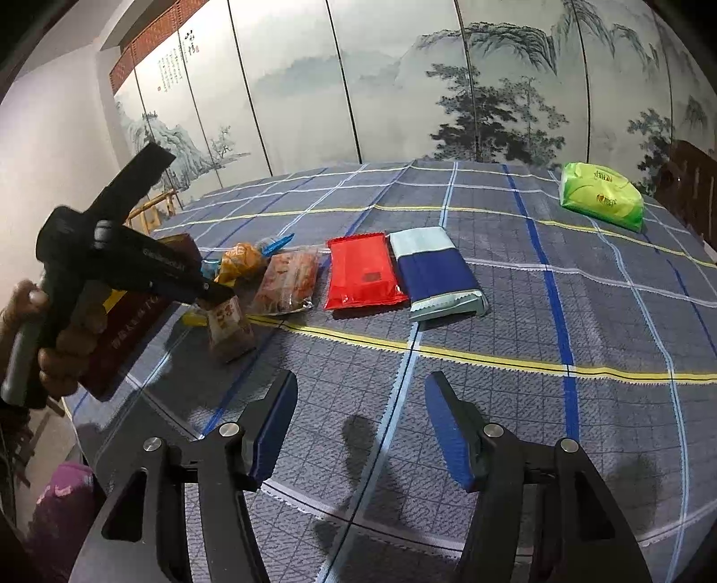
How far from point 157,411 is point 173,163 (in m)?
2.02

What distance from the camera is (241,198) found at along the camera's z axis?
57.5 centimetres

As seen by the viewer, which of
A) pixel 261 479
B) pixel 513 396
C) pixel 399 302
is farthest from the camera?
pixel 399 302

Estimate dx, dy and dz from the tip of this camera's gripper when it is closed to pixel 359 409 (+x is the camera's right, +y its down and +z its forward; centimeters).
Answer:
(-0.2, 2.3, 1.7)

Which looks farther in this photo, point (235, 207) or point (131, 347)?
point (235, 207)

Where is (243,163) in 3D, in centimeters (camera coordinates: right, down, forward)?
(-65.4, -78.2, 129.7)

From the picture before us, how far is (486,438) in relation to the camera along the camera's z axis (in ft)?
0.23

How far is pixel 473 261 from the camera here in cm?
23.1

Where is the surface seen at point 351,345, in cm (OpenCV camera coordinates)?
(-0.6, 2.8, 18.3)

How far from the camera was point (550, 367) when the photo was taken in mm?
137

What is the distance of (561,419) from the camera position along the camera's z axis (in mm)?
111

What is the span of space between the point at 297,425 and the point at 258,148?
1.45 meters

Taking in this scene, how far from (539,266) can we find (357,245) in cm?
17.4

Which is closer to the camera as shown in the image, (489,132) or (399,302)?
(399,302)

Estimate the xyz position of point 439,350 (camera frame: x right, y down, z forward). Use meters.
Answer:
(0.050, 0.029, 0.167)

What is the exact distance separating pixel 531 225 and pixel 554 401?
0.23 m

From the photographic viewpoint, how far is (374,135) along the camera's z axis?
98.4 centimetres

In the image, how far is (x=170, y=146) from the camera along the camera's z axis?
133.0cm

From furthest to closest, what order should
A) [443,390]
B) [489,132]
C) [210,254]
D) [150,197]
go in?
[150,197], [489,132], [210,254], [443,390]

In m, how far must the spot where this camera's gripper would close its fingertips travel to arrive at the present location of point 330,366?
0.05

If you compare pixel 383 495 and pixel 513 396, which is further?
pixel 513 396

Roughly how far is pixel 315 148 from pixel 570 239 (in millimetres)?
1166

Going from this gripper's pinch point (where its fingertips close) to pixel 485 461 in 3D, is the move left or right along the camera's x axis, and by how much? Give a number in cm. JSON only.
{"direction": "right", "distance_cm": 3.5}

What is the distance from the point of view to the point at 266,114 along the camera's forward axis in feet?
3.41

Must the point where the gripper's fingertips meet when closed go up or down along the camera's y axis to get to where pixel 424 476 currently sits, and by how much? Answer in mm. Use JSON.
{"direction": "down", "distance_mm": 46}

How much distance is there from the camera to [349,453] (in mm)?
127

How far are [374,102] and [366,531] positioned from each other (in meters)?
1.20
